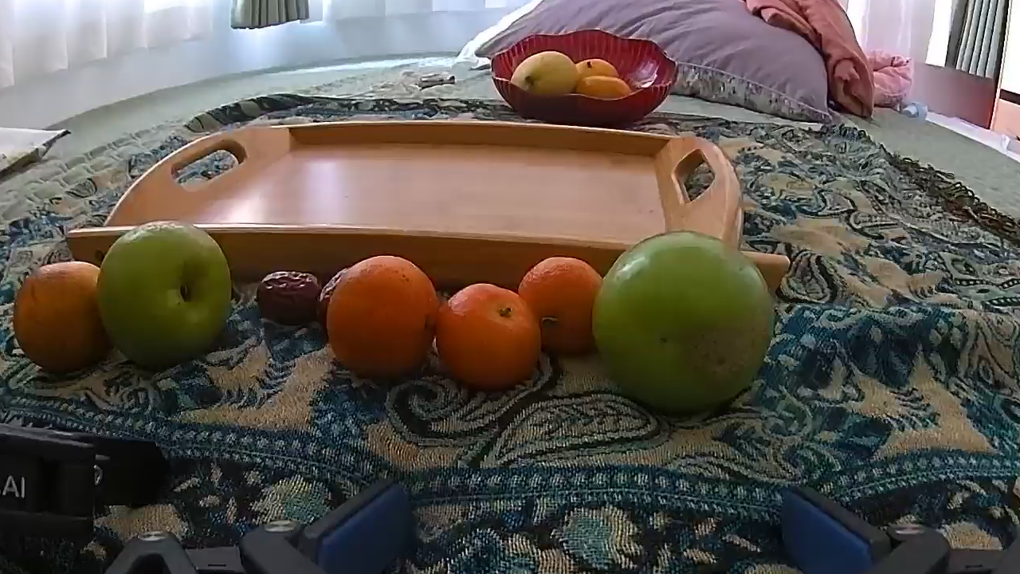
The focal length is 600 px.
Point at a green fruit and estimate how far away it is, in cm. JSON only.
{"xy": [684, 312], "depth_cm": 17.0}
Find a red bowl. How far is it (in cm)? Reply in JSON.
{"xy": [645, 68], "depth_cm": 67.1}
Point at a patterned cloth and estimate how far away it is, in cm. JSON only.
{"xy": [951, 377], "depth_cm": 20.5}
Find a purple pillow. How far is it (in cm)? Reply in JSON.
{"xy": [738, 60], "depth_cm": 90.2}
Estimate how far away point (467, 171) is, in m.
0.382
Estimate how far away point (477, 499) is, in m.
0.149
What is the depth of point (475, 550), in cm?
13.4
